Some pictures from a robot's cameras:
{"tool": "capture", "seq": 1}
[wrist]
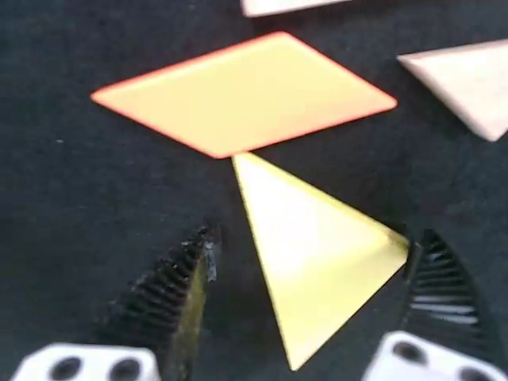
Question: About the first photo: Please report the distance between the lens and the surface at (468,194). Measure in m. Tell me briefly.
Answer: Close to 0.127 m.

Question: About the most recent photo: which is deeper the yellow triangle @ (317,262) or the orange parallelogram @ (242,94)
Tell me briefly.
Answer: The yellow triangle sits farther back.

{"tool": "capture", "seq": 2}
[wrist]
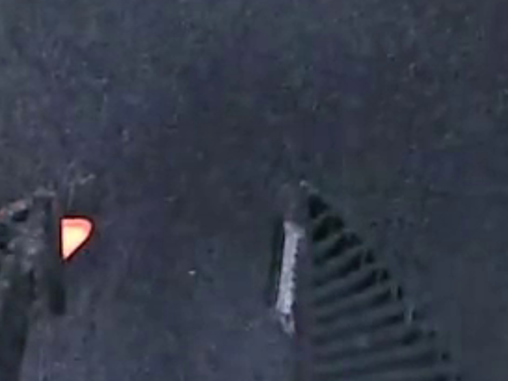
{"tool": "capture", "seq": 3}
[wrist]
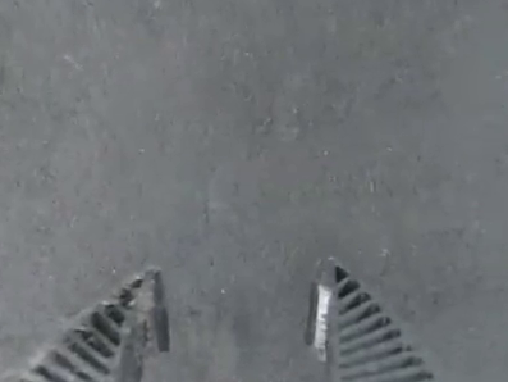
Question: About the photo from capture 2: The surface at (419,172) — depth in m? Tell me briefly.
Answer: I'd estimate 0.157 m.

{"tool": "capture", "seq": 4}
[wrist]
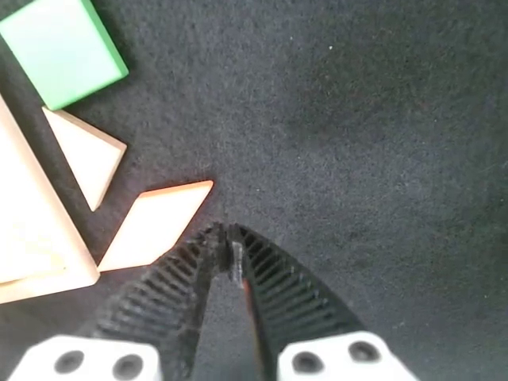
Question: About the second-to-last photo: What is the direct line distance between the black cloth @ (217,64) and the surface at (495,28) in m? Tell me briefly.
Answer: The distance is about 0.084 m.

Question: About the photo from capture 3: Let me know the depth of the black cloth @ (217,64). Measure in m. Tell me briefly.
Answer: I'd estimate 0.166 m.

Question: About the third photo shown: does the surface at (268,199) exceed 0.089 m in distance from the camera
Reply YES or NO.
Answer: YES

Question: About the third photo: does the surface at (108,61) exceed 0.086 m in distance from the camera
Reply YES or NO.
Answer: YES

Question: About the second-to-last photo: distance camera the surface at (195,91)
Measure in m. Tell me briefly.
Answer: About 0.165 m from the camera.

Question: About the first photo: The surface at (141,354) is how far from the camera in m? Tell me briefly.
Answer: It's 0.073 m away.

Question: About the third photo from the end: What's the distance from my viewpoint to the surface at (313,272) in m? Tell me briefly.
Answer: It's 0.113 m away.

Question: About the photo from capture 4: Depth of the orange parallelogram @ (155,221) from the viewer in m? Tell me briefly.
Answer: Depth: 0.166 m.

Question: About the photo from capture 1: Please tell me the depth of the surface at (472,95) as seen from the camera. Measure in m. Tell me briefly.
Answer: Depth: 0.100 m.

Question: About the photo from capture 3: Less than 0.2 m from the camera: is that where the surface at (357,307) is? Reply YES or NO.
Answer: YES

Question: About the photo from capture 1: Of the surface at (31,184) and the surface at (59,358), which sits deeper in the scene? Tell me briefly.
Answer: My answer is the surface at (31,184).

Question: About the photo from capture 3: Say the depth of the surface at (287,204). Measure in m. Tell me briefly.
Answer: Around 0.174 m.

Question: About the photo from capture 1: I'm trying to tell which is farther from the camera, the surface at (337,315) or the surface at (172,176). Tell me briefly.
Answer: The surface at (337,315) is further.

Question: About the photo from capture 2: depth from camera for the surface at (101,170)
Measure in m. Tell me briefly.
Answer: Looks like 0.145 m.

